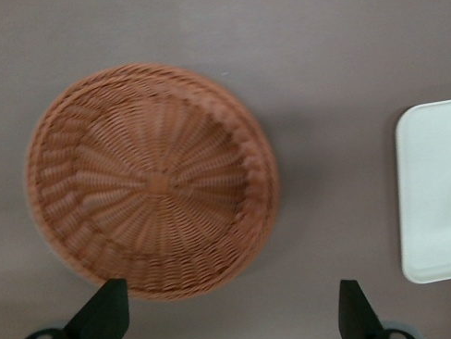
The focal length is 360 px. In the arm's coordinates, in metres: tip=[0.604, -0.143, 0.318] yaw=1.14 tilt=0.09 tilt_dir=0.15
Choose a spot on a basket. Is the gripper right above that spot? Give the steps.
Basket: pixel (150, 179)
Going straight down, the gripper lands at: (239, 155)
Gap right in the picture ≈ -0.116 m
Gap up in the picture ≈ -0.031 m
Picture right, in the arm's axes = (cos(yaw), sin(yaw)) = (cos(1.14), sin(1.14)) = (0.418, 0.909)
Picture up, in the arm's axes = (-sin(yaw), cos(yaw)) = (-0.909, 0.418)
Move = gap right × picture right + gap up × picture up = -0.116 × (0.418, 0.909) + (-0.031) × (-0.909, 0.418) = (-0.020, -0.118) m
New position = tip + move = (0.604, -0.143) + (-0.020, -0.118) = (0.584, -0.261) m
Length of the move = √((-0.020)² + (-0.118)²) = 0.120 m
Lined up (within 0.02 m)? 0.120 ≥ 0.02, so no
